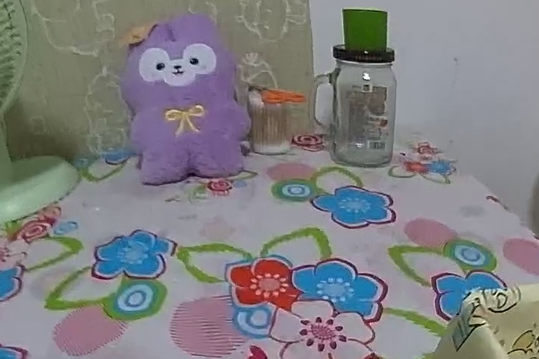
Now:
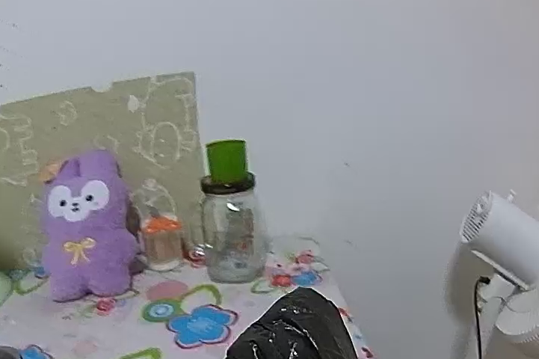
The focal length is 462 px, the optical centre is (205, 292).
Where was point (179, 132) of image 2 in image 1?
[288, 3]
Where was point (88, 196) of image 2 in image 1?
[192, 59]
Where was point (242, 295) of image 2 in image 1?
[383, 179]
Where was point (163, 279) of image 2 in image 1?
[279, 161]
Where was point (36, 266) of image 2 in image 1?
[104, 153]
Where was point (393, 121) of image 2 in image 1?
[499, 24]
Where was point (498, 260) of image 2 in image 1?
out of view
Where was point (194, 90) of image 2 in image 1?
out of view
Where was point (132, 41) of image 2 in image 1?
out of view
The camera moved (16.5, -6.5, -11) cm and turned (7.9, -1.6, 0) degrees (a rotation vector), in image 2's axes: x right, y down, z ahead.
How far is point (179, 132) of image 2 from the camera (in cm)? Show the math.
Same point in image 1: (288, 3)
Lens distortion: too large to triangulate
Depth by eye ≈ 67.5 cm
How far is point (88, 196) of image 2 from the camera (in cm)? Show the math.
Same point in image 1: (192, 59)
Lens distortion: too large to triangulate
Depth by eye ≈ 63.3 cm
